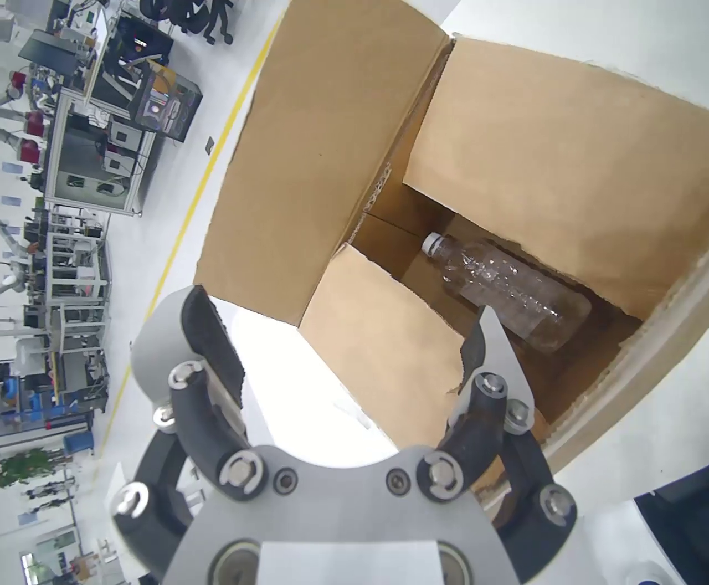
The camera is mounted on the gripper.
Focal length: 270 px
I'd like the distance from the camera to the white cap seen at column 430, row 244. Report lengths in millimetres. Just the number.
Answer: 329
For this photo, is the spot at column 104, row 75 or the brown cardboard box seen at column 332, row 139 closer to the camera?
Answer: brown cardboard box seen at column 332, row 139
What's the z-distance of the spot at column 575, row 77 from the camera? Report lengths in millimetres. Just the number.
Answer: 149
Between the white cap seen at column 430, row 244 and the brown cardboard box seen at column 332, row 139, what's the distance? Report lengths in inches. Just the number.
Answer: 6.7
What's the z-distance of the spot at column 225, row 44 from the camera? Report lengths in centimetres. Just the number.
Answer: 189.6
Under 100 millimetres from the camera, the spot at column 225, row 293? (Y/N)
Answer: N
